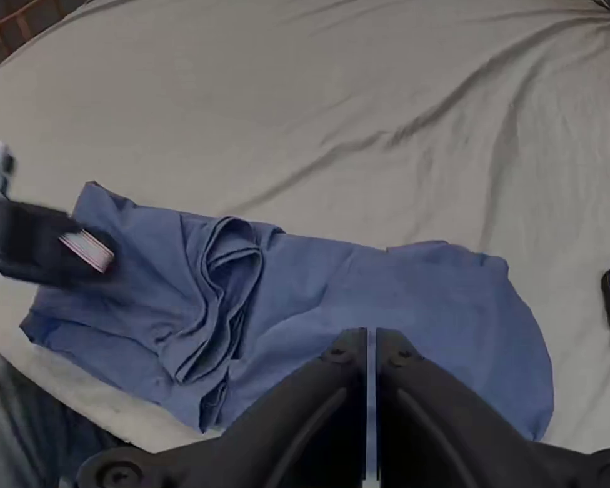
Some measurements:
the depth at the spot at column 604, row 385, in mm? 200 mm
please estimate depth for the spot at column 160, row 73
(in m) 0.549 m
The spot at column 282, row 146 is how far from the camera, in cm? 39.5 cm
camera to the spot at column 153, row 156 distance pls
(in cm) 41.6 cm
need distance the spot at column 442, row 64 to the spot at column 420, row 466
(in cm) 54.1 cm
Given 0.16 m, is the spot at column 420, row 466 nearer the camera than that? yes
